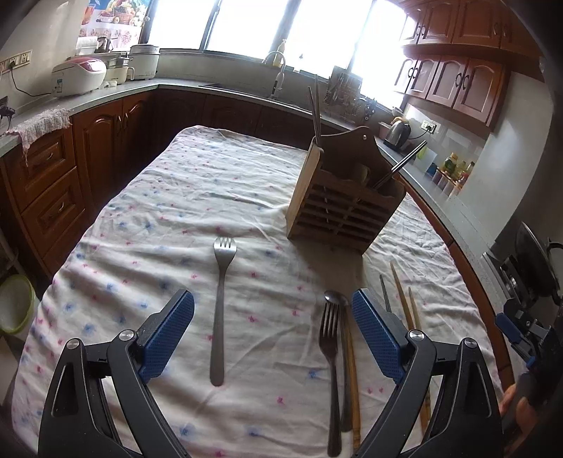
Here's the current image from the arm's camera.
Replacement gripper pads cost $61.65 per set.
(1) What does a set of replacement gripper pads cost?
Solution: A set costs $61.65.
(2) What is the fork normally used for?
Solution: It's for picking up or serving food.
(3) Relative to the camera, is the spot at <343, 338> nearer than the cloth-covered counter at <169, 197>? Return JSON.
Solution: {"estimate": true}
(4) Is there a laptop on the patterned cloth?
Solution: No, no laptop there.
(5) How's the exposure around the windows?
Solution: The windows are blown out to nearly pure white.
